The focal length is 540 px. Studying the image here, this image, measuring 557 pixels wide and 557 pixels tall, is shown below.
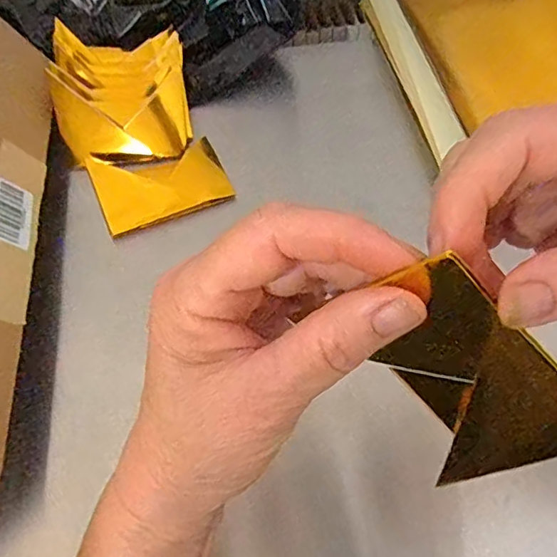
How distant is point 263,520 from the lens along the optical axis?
1.583ft

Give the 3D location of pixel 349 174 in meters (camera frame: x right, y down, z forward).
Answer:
(0.068, -0.100, 0.518)

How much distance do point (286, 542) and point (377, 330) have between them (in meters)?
0.390

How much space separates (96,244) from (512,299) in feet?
1.098

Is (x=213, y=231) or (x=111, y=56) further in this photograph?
(x=111, y=56)

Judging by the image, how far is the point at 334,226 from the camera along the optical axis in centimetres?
16.0

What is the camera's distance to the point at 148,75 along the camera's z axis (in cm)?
46.7

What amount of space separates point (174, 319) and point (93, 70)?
0.371 m

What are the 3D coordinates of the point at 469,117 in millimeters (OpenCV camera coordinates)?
(145, -122, 409)

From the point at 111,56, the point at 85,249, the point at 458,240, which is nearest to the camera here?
the point at 458,240

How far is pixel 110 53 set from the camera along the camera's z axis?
471 millimetres

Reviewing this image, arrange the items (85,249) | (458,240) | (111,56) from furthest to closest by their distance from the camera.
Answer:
(111,56) > (85,249) > (458,240)

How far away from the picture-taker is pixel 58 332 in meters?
0.401

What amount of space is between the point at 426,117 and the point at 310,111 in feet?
0.405

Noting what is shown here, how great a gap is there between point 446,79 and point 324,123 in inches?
5.19

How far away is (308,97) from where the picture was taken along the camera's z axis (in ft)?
1.709

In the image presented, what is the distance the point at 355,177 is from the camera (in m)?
0.512

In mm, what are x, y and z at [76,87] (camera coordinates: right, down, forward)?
(-161, -152, 429)

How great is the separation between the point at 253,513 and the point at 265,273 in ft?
1.246

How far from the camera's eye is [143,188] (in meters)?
0.418

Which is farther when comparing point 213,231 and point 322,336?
point 213,231

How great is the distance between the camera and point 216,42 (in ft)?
1.665

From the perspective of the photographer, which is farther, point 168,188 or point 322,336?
point 168,188
